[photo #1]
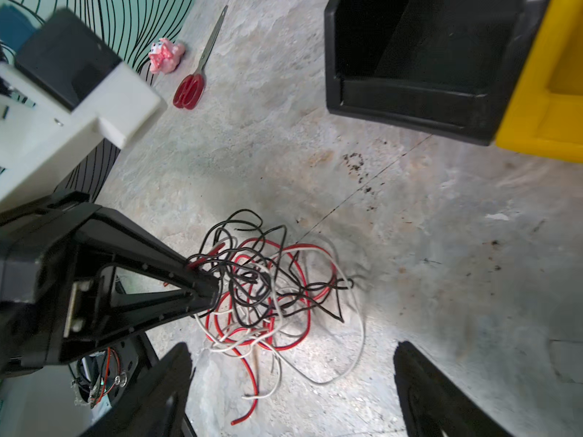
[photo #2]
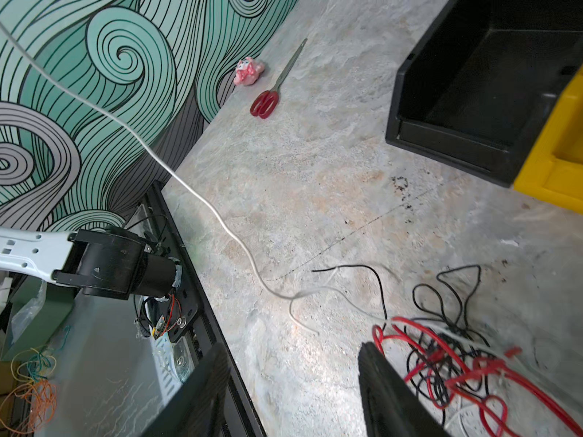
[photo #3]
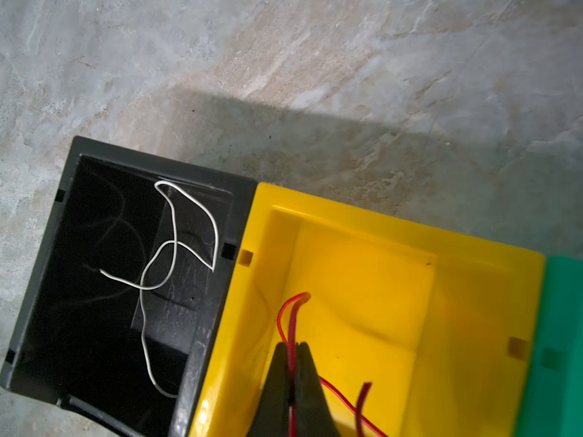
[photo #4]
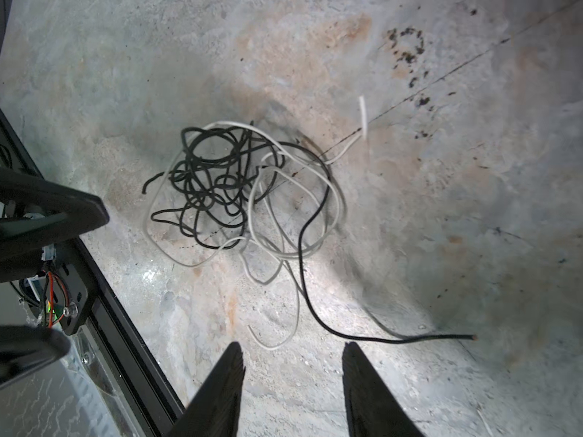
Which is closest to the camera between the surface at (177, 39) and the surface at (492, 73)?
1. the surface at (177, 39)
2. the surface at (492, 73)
2.

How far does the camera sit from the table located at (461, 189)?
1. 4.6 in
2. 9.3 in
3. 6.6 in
1.

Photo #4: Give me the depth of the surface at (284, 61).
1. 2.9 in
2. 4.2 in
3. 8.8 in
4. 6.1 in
4.

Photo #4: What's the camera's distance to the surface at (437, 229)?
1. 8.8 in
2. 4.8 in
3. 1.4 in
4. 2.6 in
2.

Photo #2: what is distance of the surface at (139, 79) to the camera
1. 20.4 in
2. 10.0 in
1.

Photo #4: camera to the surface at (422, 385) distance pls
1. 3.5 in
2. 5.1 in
2.

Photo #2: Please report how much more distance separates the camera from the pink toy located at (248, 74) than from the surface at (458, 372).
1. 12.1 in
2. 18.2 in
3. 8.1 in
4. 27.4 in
1.

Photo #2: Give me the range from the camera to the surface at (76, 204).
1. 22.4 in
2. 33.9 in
1.

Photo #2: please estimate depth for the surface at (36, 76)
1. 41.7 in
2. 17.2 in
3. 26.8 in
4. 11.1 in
2.

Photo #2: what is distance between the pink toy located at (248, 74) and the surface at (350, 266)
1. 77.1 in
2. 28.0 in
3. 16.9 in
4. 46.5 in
3.

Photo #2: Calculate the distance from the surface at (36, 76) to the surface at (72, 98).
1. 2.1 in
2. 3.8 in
1.

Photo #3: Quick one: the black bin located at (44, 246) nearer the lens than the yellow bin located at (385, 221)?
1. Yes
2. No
2.

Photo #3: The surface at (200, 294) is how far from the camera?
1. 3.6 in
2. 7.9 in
2.

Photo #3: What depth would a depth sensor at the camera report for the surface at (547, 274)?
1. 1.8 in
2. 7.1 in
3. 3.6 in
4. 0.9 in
3.

